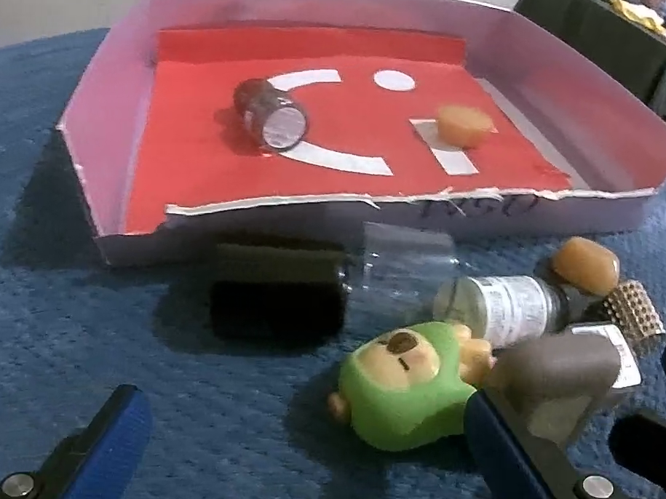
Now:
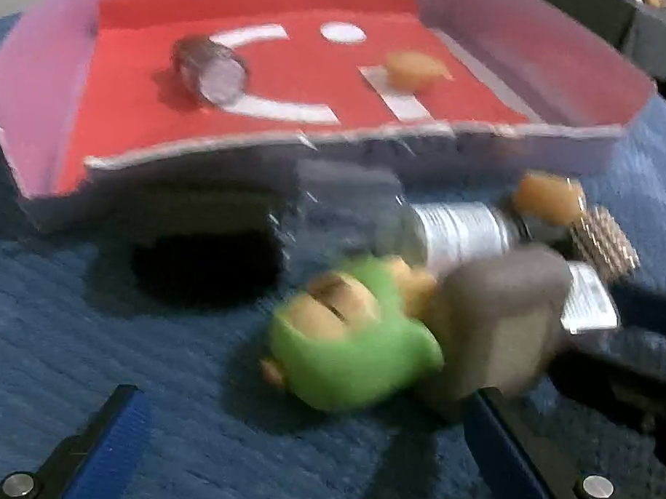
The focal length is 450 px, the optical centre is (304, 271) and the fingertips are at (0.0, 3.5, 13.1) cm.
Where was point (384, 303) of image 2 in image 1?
[444, 358]
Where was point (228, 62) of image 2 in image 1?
[289, 109]
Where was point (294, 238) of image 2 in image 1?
[357, 291]
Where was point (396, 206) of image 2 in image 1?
[451, 269]
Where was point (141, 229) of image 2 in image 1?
[214, 273]
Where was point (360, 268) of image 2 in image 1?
[423, 325]
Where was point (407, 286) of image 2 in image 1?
[466, 349]
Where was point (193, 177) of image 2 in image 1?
[263, 226]
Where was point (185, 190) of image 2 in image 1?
[259, 241]
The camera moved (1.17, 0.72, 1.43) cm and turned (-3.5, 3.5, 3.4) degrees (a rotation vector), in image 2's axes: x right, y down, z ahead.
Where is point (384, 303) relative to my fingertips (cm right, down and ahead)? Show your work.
Match in image 1: (444, 358)
Lens distortion: too large to triangulate
Depth by eye ≈ 11.3 cm
Right of the camera = (x - centre x) · depth / focal length = (384 - 304) · 11.3 / 450 = 2.0 cm
Down from the camera = (y - centre y) · depth / focal length = (303 - 271) · 11.3 / 450 = 0.8 cm
Offset = (right, down, depth) - fingertips = (2.0, 0.8, 11.3) - (0.0, 3.5, 13.1) = (2.0, -2.7, -1.8) cm
Between the fingers? no
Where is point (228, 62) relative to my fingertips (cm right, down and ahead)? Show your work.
Match in image 1: (289, 109)
Lens distortion: too large to triangulate
Depth by eye ≈ 20.6 cm
Right of the camera ≈ -3.8 cm
Down from the camera ≈ -10.4 cm
Offset = (right, down, depth) - fingertips = (-3.8, -10.4, 20.6) - (0.0, 3.5, 13.1) = (-3.8, -13.9, 7.5) cm
Between the fingers? no
